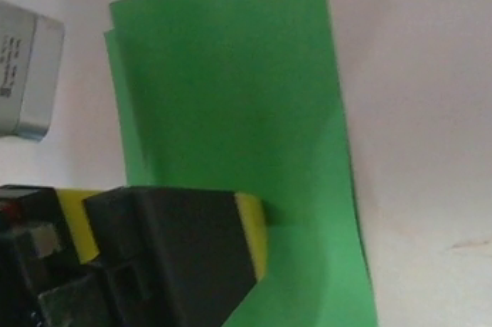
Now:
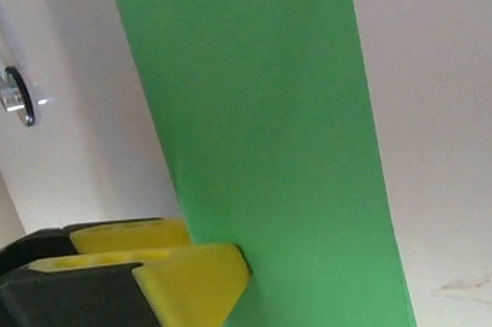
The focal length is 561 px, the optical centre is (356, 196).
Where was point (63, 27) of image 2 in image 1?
[73, 10]
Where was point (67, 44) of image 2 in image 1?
[73, 27]
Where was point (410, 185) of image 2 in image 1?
[437, 161]
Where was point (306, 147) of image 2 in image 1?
[342, 128]
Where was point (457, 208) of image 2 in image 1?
[477, 179]
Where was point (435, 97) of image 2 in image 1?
[472, 90]
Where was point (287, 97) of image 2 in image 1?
[332, 85]
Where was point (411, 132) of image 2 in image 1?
[446, 118]
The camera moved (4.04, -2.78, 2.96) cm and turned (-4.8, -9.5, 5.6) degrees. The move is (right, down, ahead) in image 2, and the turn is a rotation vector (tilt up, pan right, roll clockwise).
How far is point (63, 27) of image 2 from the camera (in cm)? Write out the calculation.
Match in image 1: (73, 10)
Lens distortion: small
Corrected for the turn = (73, 10) rotated by (4.8, 9.5, -5.6) degrees = (157, -5)
Parallax in x = 157 - 63 = 94 px
Pixels from centre = 157 - 356 = -199 px
Depth = (focal length * move right - pixels from centre * move ahead) / parallax = (561 * 4.04 - (-199) * 2.96) / 94 = (2266.44 - (-589.04)) / 94 = 2855.48 / 94 = 30.4 cm
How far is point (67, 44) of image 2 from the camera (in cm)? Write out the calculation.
Match in image 1: (73, 27)
Lens distortion: small
Corrected for the turn = (73, 27) rotated by (4.8, 9.5, -5.6) degrees = (160, 11)
Parallax in x = 160 - 67 = 93 px
Pixels from centre = 160 - 356 = -196 px
Depth = (focal length * move right - pixels from centre * move ahead) / parallax = (561 * 4.04 - (-196) * 2.96) / 93 = (2266.44 - (-580.16)) / 93 = 2846.6 / 93 = 30.6 cm
